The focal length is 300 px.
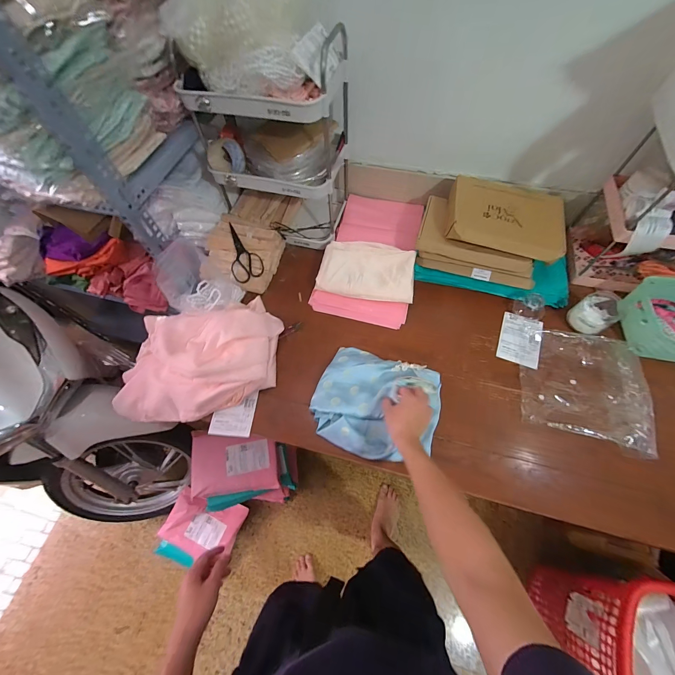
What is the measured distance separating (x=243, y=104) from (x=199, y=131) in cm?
20.6

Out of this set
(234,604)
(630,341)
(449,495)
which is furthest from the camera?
(234,604)

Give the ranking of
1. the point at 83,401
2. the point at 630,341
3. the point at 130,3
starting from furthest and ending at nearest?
the point at 83,401 > the point at 630,341 > the point at 130,3

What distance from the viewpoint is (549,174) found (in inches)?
33.53

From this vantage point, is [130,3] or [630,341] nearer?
[130,3]

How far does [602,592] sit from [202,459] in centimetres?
128.6

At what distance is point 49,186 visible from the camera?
1.845ft

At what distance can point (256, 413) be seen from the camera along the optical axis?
73.7 cm

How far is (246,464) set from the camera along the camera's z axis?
106.9 cm

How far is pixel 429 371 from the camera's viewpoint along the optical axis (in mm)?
740

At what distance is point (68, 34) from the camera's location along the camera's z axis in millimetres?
494

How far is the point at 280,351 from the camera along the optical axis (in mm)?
799

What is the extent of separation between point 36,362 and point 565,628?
1.713 metres

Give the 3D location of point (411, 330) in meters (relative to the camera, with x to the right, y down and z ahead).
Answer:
(0.207, -0.021, 0.832)

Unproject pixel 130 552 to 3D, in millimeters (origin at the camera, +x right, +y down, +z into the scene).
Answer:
(-891, 925, 1276)

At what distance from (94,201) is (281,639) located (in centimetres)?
89.3

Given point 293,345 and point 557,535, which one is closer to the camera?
point 293,345

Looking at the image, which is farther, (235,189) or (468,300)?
(235,189)

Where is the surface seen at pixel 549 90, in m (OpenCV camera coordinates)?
(0.546, -0.634, 0.762)

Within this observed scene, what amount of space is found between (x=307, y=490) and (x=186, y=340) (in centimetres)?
94.6

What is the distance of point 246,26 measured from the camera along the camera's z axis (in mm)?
579

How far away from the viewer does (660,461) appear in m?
0.643

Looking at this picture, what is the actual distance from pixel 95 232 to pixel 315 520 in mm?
1442
